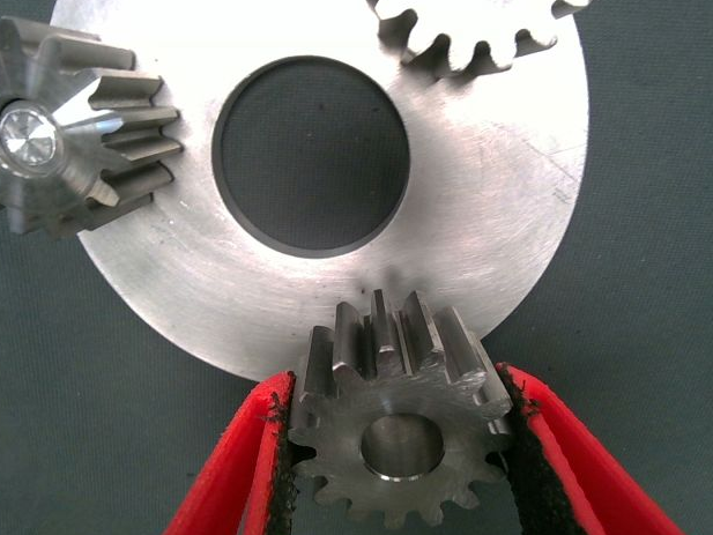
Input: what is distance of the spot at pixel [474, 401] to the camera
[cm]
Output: 7.6 cm
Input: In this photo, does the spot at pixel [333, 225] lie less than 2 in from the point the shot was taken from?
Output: no
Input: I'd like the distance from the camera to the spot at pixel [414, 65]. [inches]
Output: 4.2 in
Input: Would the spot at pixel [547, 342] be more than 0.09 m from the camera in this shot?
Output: yes
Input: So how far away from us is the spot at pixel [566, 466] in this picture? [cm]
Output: 6.6 cm
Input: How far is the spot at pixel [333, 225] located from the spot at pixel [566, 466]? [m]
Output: 0.082 m
